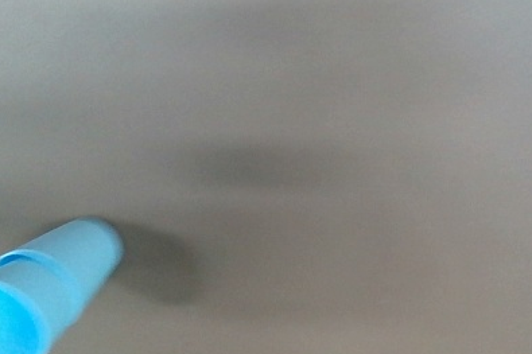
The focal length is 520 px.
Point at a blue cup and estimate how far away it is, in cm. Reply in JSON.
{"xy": [7, 315], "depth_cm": 38.3}
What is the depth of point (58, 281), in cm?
39.2
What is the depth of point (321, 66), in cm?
39.4
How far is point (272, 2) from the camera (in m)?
0.381
